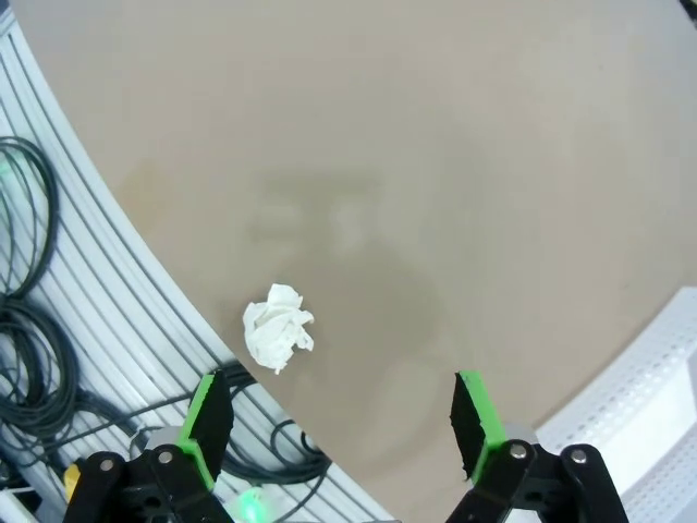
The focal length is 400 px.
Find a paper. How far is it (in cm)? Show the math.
Location: (274, 321)
Endpoints: (248, 348), (301, 310)
Size in the image = √((301 - 248)² + (348 - 310)²) = 65 px
Actual size ≈ 4.4 cm
Distance from the camera = focal length × actual size / size in the image = 400 × 4.4 / 65 = 27.1 cm
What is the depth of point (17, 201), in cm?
38.7
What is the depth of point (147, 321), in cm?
41.7
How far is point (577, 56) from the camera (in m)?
0.261
